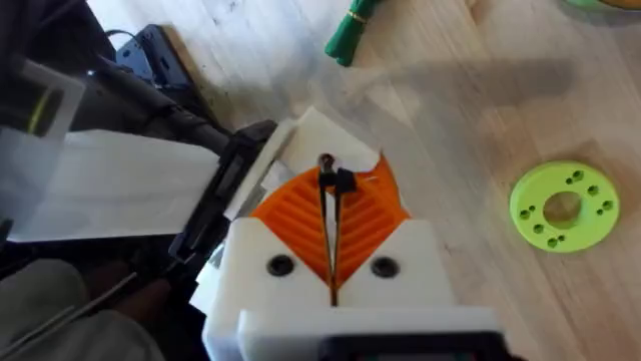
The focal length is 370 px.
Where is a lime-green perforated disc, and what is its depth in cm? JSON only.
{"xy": [557, 176], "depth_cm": 34.2}
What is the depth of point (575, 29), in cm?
33.4
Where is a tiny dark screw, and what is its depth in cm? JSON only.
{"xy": [281, 264], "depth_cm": 13.0}
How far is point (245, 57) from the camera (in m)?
0.41
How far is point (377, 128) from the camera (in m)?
0.39
